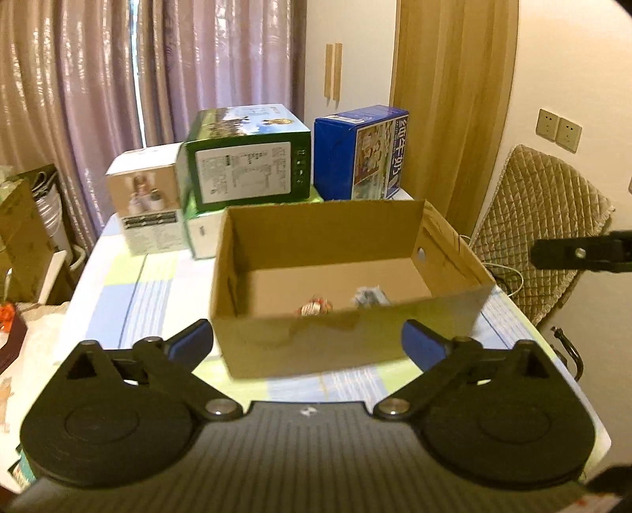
Query: Can you tell me whether the spot at (437, 178) or the spot at (467, 218) is closer to the camera? Answer in a sentence.
Result: Checking the spot at (437, 178) against the spot at (467, 218), the one with less depth is the spot at (437, 178).
Query: Can you tell me whether the spot at (237, 197) or the spot at (453, 331) is closer to the camera? Answer in a sentence.
Result: Checking the spot at (237, 197) against the spot at (453, 331), the one with less depth is the spot at (453, 331).
Query: Can you tell me whether the spot at (66, 352) or the spot at (429, 389) is closer to the camera? Answer in a sentence.
Result: Checking the spot at (66, 352) against the spot at (429, 389), the one with less depth is the spot at (429, 389).
Query: What's the z-distance of the spot at (120, 58) from the camera? Answer in a sentence.
Result: From the lens, the spot at (120, 58) is about 91.0 centimeters away.
Query: The spot at (429, 389) is how far from the spot at (120, 58)? Answer in a sentence.
Result: The actual distance between the spot at (120, 58) and the spot at (429, 389) is close to 153.3 centimeters.
Query: Measure the straight-line distance from the spot at (66, 352) to the spot at (467, 218). Answer in a sentence.
Result: Taking depth into account, the spot at (66, 352) and the spot at (467, 218) are 125.7 centimeters apart.
Query: Please determine how far apart the spot at (453, 331) and the spot at (437, 178) are. Answer in a sentence.
Result: A straight line from the spot at (453, 331) to the spot at (437, 178) would be 64.9 centimeters long.
